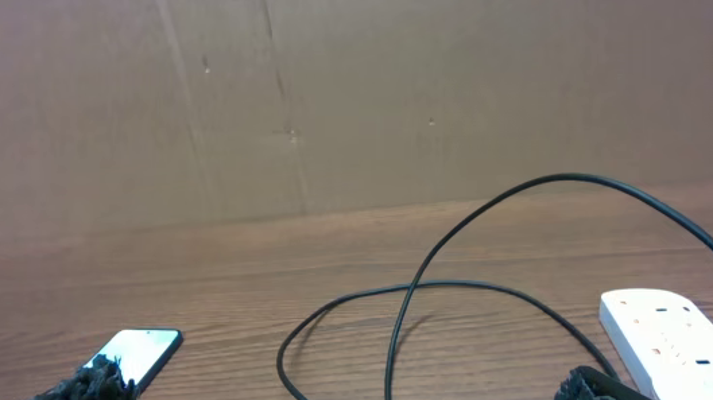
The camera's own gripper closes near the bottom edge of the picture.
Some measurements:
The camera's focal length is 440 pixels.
How much more must the gripper move forward for its fingers to be level with the white power strip at (x=689, y=369)? (Unit: cm) Answer: 14.3 centimeters.
From the jaws, how far left or right is the white power strip at (x=689, y=369)? (Unit: cm) Answer: Right 21.2 centimeters.
can u tell if the phone at (x=140, y=349) is left or right of gripper Answer: Left.
How far must you still advance to be level with the phone at (x=140, y=349)? (Unit: cm) Answer: 25.3 centimeters.
